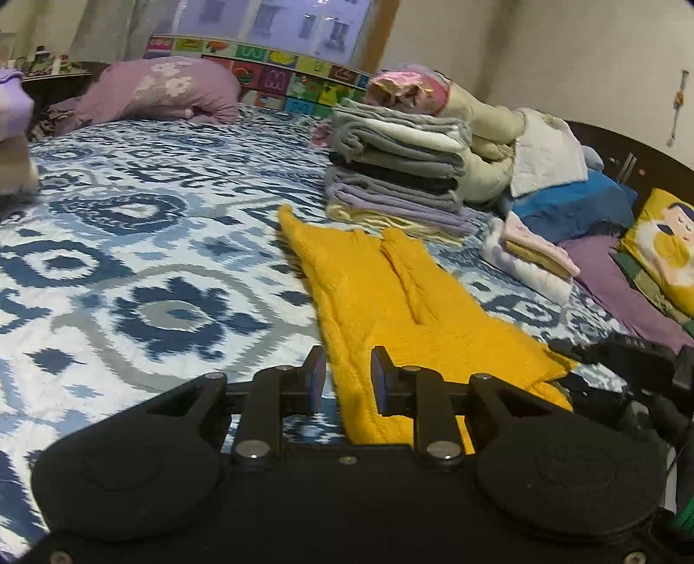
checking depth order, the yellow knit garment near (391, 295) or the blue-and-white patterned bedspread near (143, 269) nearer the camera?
The blue-and-white patterned bedspread.
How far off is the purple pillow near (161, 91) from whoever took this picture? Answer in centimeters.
88.7 cm.
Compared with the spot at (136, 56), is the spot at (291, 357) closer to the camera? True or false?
True
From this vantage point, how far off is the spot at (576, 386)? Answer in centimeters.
Close to 25.2 cm.
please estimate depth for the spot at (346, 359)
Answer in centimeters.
About 22.2 cm.
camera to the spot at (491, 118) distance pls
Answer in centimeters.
The depth is 84.8 cm.
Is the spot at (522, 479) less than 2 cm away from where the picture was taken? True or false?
False
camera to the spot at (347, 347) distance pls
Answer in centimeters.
Its depth is about 23.5 cm.
